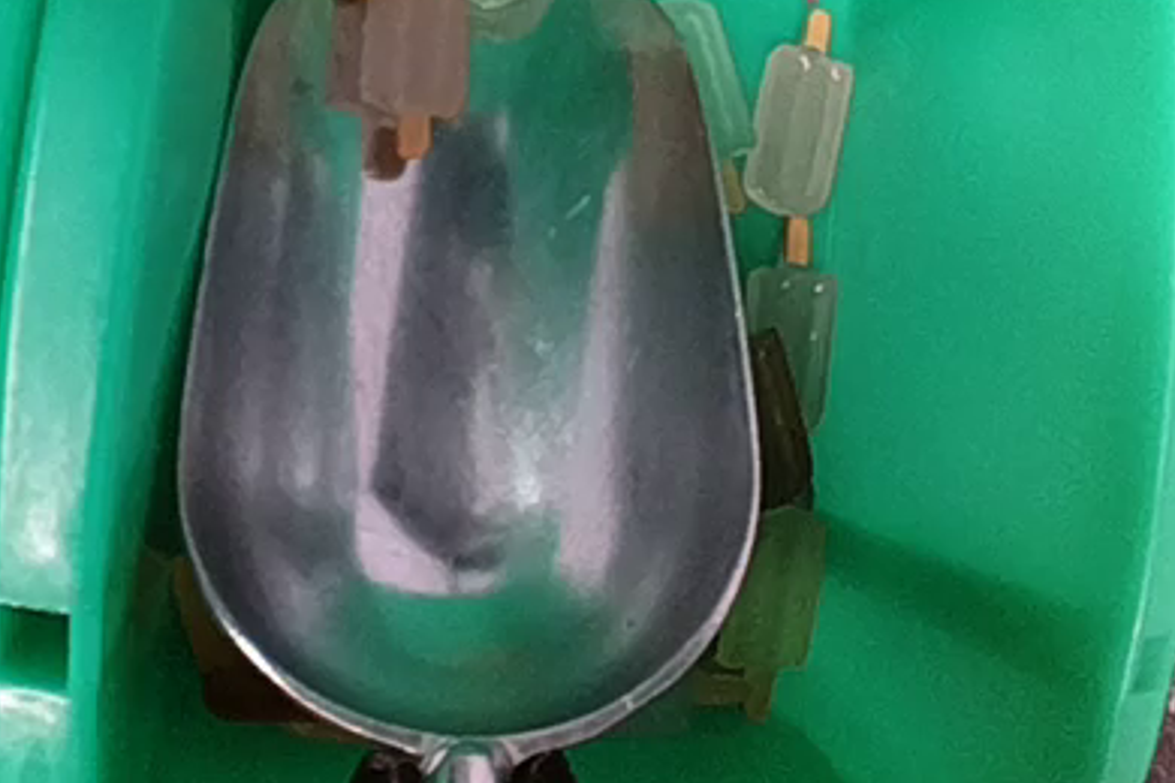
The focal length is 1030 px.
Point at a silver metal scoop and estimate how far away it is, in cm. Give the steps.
Location: (471, 441)
Edge pixels: (182, 474), (754, 474)
Span in the image = 754 - 182 = 572 px
Actual span: about 6.0 cm
Depth = focal length * actual span / span in the image = 1030 * 6.0 / 572 = 10.8 cm
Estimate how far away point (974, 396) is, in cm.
12.3
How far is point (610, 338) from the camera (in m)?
0.120
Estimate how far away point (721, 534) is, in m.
0.103
